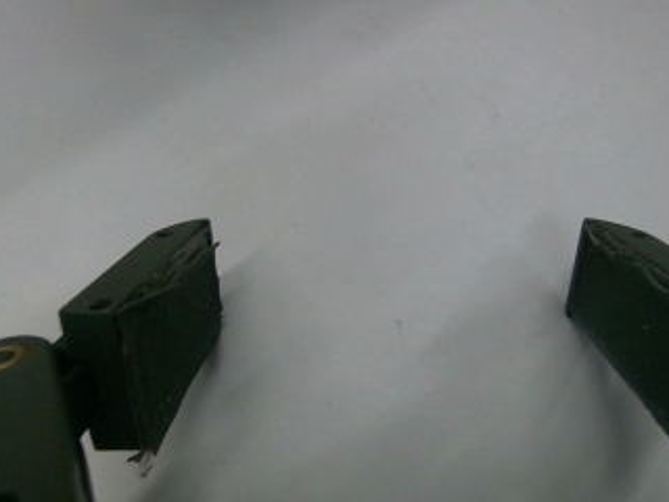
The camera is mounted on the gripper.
Input: Which of the surface at <615, 210> and the surface at <630, 19> is at the greater distance from the camera?
Output: The surface at <630, 19>.
Input: Quick one: depth of the surface at <389, 206>?
Output: 11.5 centimeters.
Input: Estimate the camera's range to the surface at <366, 344>.
Output: 10.0 centimeters.
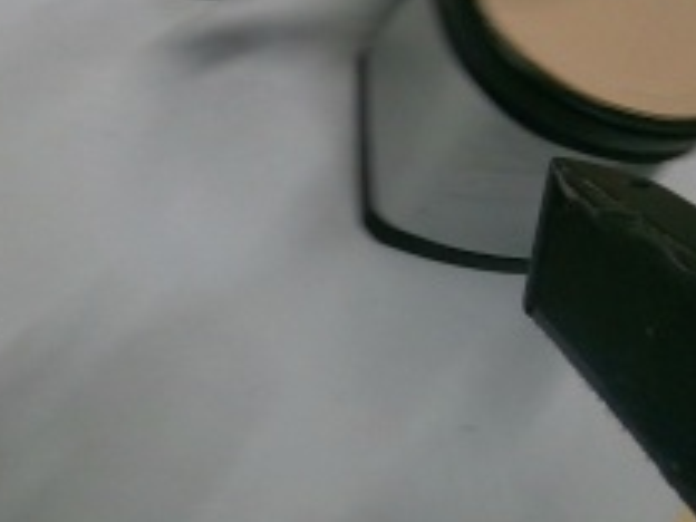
Input: Which of the surface at <51, 386> and the surface at <429, 386> is at the greater distance from the camera?
Output: The surface at <429, 386>.
Input: Quick one: depth of the surface at <128, 302>?
Output: 13.1 centimeters.
Input: Estimate the camera's range to the surface at <102, 262>.
Output: 13.2 centimeters.
